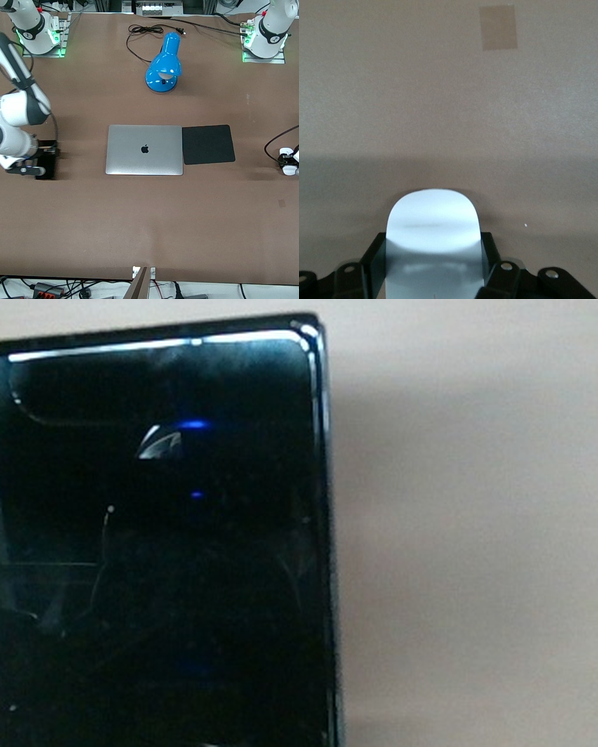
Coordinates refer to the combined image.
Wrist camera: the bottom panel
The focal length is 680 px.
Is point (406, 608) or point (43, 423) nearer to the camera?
point (43, 423)

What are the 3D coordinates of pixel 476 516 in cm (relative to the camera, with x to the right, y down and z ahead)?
(4.4, -0.1, 17.4)

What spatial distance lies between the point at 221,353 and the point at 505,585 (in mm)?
104

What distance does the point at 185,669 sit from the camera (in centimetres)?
12.2

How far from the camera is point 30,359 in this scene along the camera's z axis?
10.9 centimetres

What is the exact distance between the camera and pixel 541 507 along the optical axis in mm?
175

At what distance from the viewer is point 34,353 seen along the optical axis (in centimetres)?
10.9

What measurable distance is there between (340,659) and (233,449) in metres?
0.04

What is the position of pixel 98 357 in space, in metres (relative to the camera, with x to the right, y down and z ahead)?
(-0.033, -0.027, 0.110)

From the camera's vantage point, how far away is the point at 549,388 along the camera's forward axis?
16.8cm

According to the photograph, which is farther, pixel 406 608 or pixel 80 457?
pixel 406 608

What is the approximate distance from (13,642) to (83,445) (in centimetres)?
3.9

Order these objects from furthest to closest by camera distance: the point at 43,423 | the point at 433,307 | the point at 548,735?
the point at 548,735, the point at 433,307, the point at 43,423

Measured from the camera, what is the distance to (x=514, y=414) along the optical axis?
0.554 ft

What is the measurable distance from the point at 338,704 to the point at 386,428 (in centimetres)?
7.1

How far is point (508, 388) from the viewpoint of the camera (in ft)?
0.55

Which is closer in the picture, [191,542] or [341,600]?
[191,542]

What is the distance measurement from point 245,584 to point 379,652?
0.07 metres

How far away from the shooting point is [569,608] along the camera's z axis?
0.595 feet

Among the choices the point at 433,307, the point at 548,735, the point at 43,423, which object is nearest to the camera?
the point at 43,423

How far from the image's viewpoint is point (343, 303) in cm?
16.0

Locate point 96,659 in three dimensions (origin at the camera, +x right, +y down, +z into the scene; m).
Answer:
(-0.038, 0.025, 0.120)

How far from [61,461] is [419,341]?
9.1 centimetres
